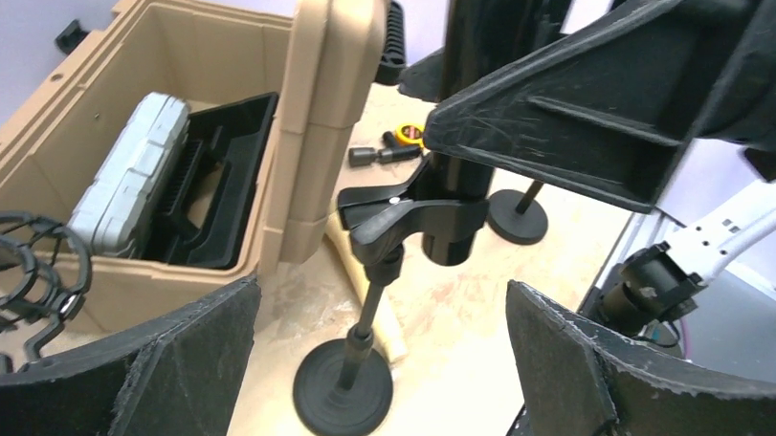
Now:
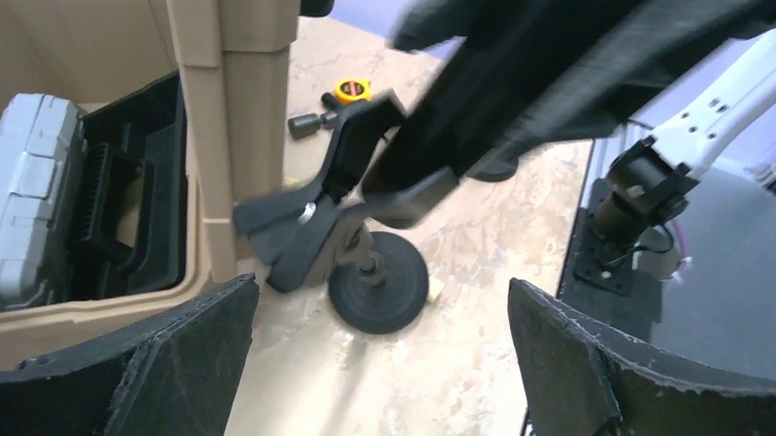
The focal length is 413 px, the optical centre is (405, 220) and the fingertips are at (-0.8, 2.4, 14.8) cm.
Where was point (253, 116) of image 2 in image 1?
[317, 166]
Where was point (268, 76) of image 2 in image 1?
[333, 143]
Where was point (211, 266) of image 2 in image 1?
[259, 261]
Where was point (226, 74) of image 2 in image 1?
[306, 137]
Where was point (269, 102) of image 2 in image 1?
[331, 159]
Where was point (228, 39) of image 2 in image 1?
[313, 116]
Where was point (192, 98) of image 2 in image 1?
[279, 149]
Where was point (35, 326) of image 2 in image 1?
[124, 273]
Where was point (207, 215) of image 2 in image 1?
[265, 223]
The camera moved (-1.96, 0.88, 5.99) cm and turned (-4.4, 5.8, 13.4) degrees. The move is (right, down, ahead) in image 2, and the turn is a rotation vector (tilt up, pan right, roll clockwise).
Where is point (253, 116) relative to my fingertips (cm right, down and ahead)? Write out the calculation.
Match in image 1: (317, 166)
Lens distortion: small
With the camera's turn undone = (317, 166) rotated by (4.4, -5.8, -13.4) degrees = (257, 159)
Disparity in y = 159 - 116 = 43 px
Pixels from centre = 159 - 220 = -61 px
Depth = (focal length * move down - pixels from centre * move ahead) / disparity = (413 * 0.88 - (-61) * 5.99) / 43 = (363.44 - (-365.39)) / 43 = 728.83 / 43 = 16.9 cm
Right of the camera = (x - centre x) * depth / focal length = (253 - 405) * 16.9 / 413 = -6.2 cm
Down from the camera = (y - centre y) * depth / focal length = (116 - 220) * 16.9 / 413 = -4.3 cm
Offset = (right, down, depth) - fingertips = (-6.2, -4.3, 16.9) - (-0.8, 2.4, 14.8) = (-5.4, -6.7, 2.1) cm
Between the fingers? no
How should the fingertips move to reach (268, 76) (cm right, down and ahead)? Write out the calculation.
Match in image 1: (333, 143)
Lens distortion: small
With the camera's turn undone = (333, 143) rotated by (4.4, -5.8, -13.4) degrees = (267, 132)
Disparity in y = 132 - 76 = 56 px
Pixels from centre = 132 - 220 = -88 px
Depth = (focal length * move down - pixels from centre * move ahead) / disparity = (413 * 0.88 - (-88) * 5.99) / 56 = (363.44 - (-527.12)) / 56 = 890.56 / 56 = 15.9 cm
Right of the camera = (x - centre x) * depth / focal length = (268 - 405) * 15.9 / 413 = -5.3 cm
Down from the camera = (y - centre y) * depth / focal length = (76 - 220) * 15.9 / 413 = -5.5 cm
Offset = (right, down, depth) - fingertips = (-5.3, -5.5, 15.9) - (-0.8, 2.4, 14.8) = (-4.5, -7.9, 1.1) cm
Between the fingers? no
